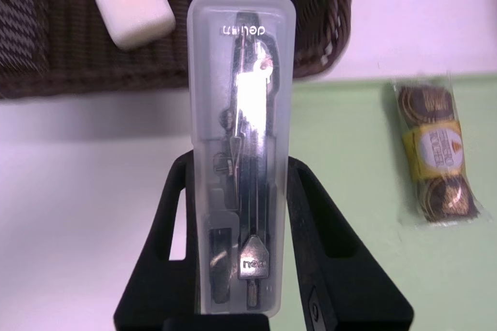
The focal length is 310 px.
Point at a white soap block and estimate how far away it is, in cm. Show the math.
Pixel: (135, 19)
Opposite edges: (105, 25), (175, 25)
Apparent size = 175 - 105 = 70 px
Actual size ≈ 6.3 cm
Depth = focal length × actual size / apparent size = 310 × 6.3 / 70 = 27.9 cm
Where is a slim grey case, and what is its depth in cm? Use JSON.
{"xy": [241, 158], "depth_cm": 13.8}
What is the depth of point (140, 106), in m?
0.313
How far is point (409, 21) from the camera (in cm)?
29.8
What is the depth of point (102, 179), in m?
0.306
